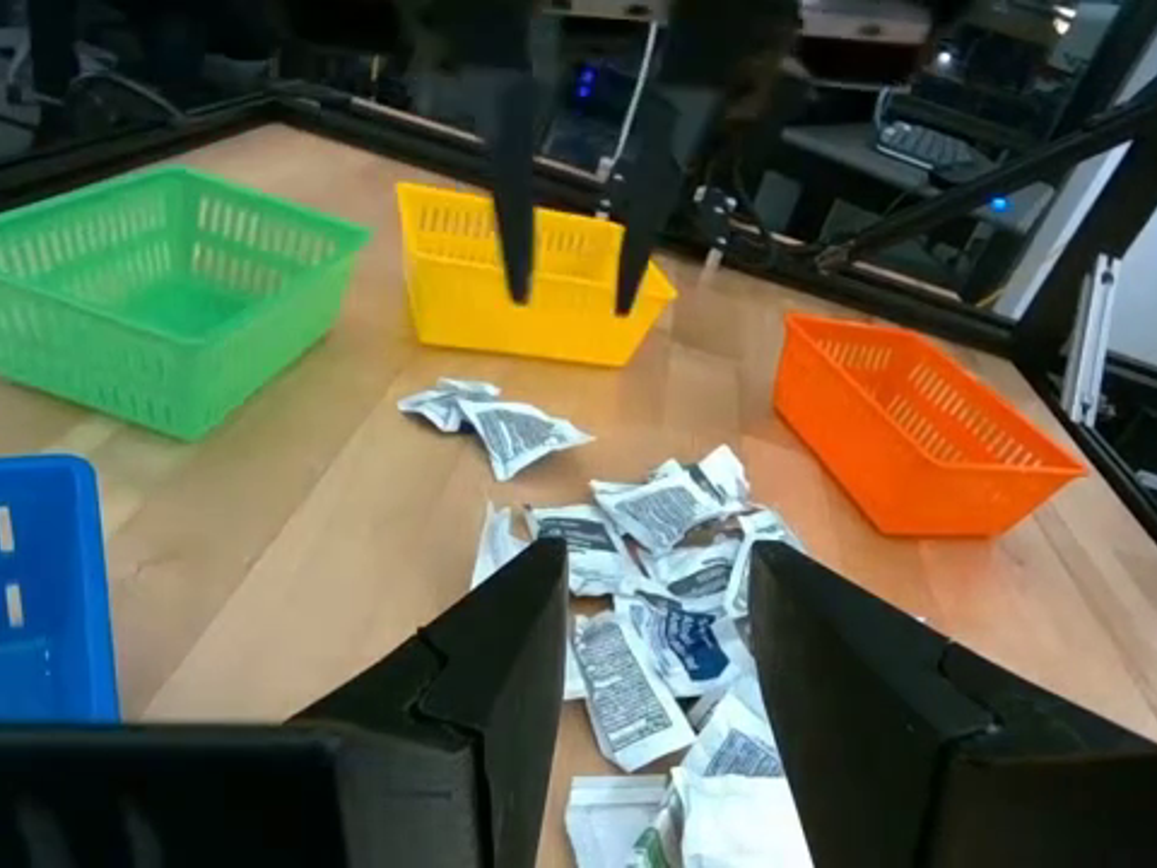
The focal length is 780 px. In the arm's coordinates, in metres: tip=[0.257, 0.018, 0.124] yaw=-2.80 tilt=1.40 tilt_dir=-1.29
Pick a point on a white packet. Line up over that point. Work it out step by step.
White packet: pixel (644, 731)
Spot straight below the gripper: below the image
Gap right in the image ≈ 0.047 m
Gap up in the image ≈ 0.080 m
Image right, in the arm's axes = (cos(yaw), sin(yaw)) = (cos(-2.80), sin(-2.80)) = (-0.942, -0.335)
Image up, in the arm's axes = (-sin(yaw), cos(yaw)) = (0.335, -0.942)
Move = gap right · image right + gap up · image up = 0.047 · (-0.942, -0.335) + 0.080 · (0.335, -0.942) = (-0.017, -0.091) m
Goal = tip + move = (0.257, 0.018) + (-0.017, -0.091) = (0.240, -0.073) m
Distance to move = √((-0.017)² + (-0.091)²) = 0.093 m
Lined up to begin with (within 0.02 m)? 0.093 ≥ 0.02, so no
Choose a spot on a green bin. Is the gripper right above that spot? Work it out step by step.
Green bin: pixel (145, 290)
Spot straight below the gripper: below the image
Gap right in the image ≈ -0.200 m
Gap up in the image ≈ 0.290 m
Image right, in the arm's axes = (cos(yaw), sin(yaw)) = (cos(-2.80), sin(-2.80)) = (-0.942, -0.335)
Image up, in the arm's axes = (-sin(yaw), cos(yaw)) = (0.335, -0.942)
Move = gap right · image right + gap up · image up = -0.200 · (-0.942, -0.335) + 0.290 · (0.335, -0.942) = (0.286, -0.206) m
Goal = tip + move = (0.257, 0.018) + (0.286, -0.206) = (0.543, -0.188) m
Distance to move = √(0.286² + (-0.206)²) = 0.352 m
Lined up (within 0.02 m)? 0.352 ≥ 0.02, so no
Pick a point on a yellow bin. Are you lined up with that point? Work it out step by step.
Yellow bin: pixel (562, 326)
Spot straight below the gripper: below the image
Gap right in the image ≈ 0.009 m
Gap up in the image ≈ 0.326 m
Image right, in the arm's axes = (cos(yaw), sin(yaw)) = (cos(-2.80), sin(-2.80)) = (-0.942, -0.335)
Image up, in the arm's axes = (-sin(yaw), cos(yaw)) = (0.335, -0.942)
Move = gap right · image right + gap up · image up = 0.009 · (-0.942, -0.335) + 0.326 · (0.335, -0.942) = (0.101, -0.310) m
Goal = tip + move = (0.257, 0.018) + (0.101, -0.310) = (0.358, -0.292) m
Distance to move = √(0.101² + (-0.310)²) = 0.326 m
Lined up (within 0.02 m)? 0.326 ≥ 0.02, so no
